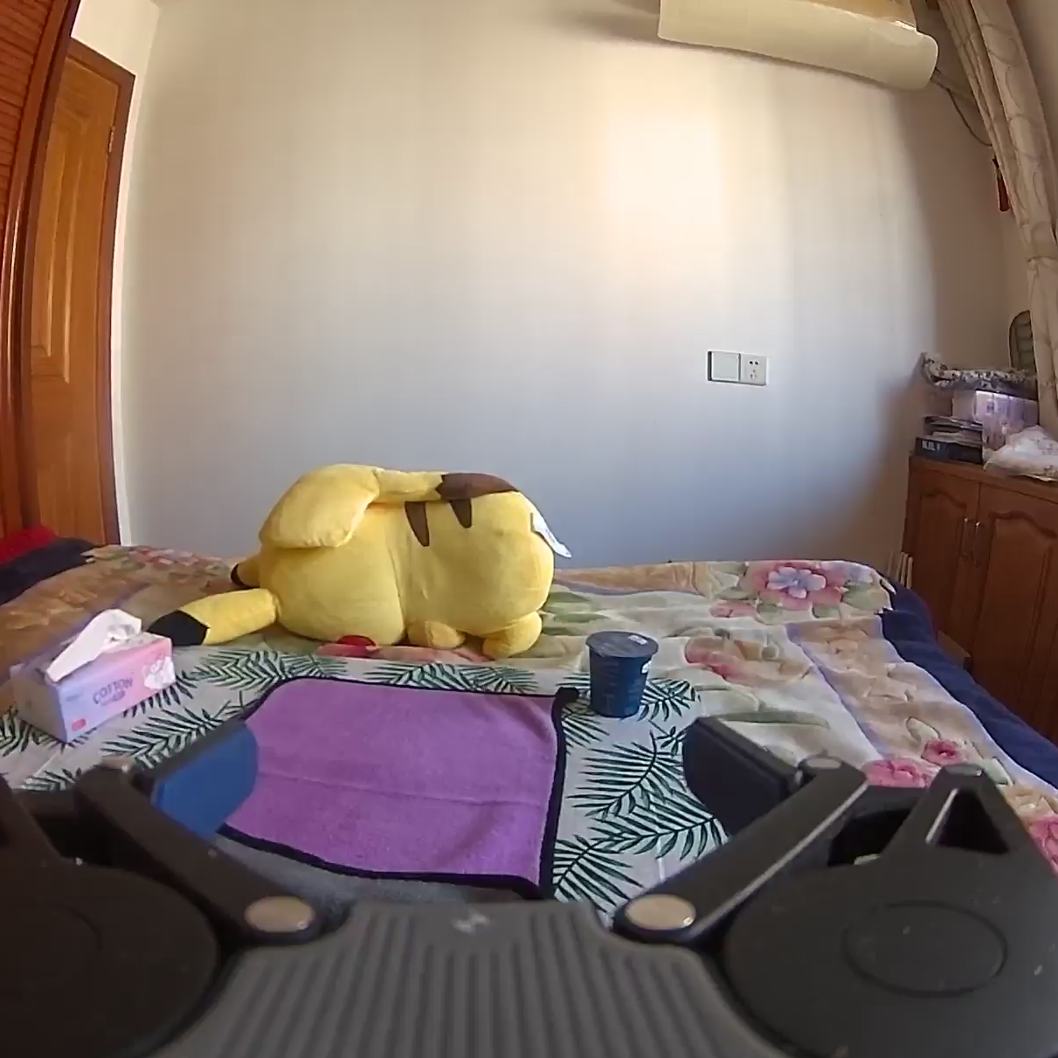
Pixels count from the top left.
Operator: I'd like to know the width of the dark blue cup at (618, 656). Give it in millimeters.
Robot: About 52 mm, judging by the image.
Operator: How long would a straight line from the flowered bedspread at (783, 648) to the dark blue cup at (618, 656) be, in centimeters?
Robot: Just about 34.0 cm.
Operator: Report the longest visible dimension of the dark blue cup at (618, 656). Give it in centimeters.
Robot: About 8.1 cm, I think.
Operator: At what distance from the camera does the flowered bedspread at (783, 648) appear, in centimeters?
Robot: Roughly 76.4 cm.
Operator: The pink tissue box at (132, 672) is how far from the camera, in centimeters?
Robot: Roughly 54.4 cm.
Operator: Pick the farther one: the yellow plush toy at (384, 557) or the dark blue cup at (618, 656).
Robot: the yellow plush toy
